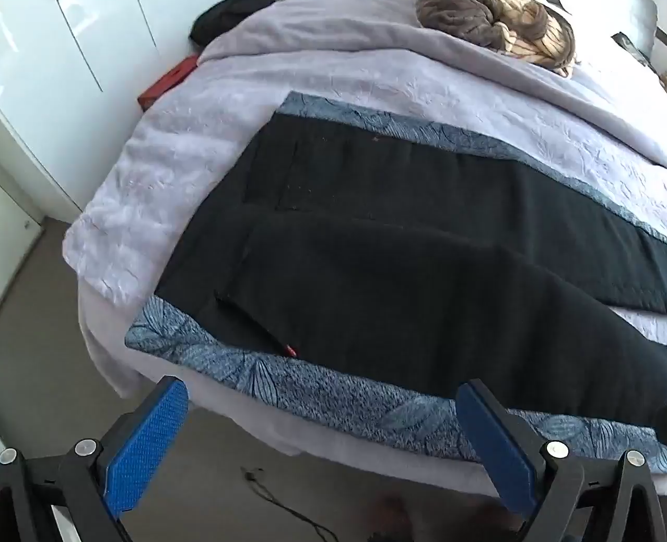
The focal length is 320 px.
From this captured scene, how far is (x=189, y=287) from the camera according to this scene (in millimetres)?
246

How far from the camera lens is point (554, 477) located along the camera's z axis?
0.165 ft

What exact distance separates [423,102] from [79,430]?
3.727ft

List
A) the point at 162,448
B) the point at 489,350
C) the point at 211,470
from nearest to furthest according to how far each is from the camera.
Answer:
the point at 162,448 < the point at 489,350 < the point at 211,470

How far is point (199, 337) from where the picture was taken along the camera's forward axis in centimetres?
22.5

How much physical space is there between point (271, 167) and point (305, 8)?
55.1 centimetres

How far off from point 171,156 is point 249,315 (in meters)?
0.242

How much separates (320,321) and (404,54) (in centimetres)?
47.3

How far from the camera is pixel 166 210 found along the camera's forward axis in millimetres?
294

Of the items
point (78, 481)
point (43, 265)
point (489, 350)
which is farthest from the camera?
point (43, 265)

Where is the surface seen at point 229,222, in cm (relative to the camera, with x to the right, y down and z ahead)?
(-9.3, -4.4, 27.7)

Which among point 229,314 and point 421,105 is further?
point 421,105

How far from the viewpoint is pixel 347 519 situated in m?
0.608

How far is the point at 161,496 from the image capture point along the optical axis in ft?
1.924

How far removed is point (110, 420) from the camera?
0.676 metres

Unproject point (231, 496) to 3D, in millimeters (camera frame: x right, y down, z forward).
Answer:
(-241, 548, 615)

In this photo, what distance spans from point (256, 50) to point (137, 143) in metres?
0.292

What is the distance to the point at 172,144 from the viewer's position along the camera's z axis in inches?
13.78

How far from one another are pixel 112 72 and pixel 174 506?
4.524 ft

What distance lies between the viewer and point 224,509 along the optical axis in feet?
1.954

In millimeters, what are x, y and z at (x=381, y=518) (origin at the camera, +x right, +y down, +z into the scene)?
(126, 598, 609)

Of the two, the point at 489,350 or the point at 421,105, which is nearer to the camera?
the point at 489,350

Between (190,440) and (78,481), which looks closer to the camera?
(78,481)
